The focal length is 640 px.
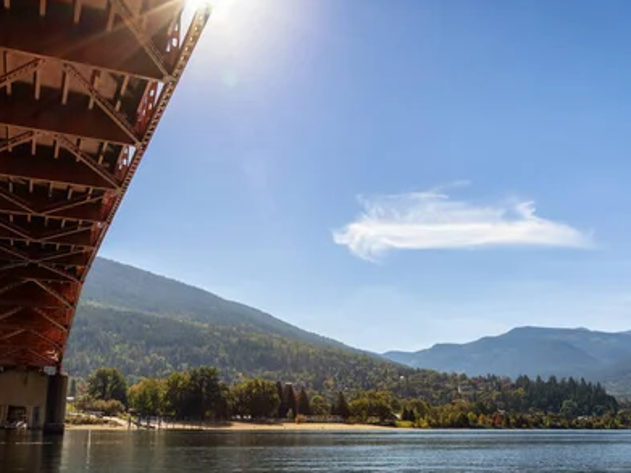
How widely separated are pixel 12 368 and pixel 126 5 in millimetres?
59962

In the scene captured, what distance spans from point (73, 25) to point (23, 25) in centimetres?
134

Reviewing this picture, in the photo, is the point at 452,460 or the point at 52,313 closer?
the point at 452,460

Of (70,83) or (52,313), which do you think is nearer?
(70,83)

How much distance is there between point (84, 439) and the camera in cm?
6463

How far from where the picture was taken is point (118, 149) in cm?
2685

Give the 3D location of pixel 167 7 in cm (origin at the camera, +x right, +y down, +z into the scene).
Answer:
(-411, -631, 1781)

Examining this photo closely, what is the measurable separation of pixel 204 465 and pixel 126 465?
3.97 metres

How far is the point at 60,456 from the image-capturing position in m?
36.7

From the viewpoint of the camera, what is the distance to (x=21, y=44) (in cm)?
1748

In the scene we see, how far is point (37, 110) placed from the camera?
863 inches

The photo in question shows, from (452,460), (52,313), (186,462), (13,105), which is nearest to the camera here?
(13,105)

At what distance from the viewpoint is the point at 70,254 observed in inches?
1434

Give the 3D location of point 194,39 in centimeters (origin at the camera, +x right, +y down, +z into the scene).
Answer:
(-331, -534, 1757)

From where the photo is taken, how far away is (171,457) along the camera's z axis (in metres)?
38.9

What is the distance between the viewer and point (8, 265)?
3991 cm

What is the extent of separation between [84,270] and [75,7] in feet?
89.9

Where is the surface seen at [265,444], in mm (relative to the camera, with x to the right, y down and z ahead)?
(-5234, 21689, 65840)

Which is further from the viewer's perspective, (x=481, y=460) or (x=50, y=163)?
(x=481, y=460)

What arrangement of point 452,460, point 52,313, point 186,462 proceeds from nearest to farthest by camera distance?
point 186,462 → point 452,460 → point 52,313

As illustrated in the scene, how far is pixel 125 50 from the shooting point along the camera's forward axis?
18464mm

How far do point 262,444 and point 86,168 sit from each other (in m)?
45.6

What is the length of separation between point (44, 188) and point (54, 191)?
633mm
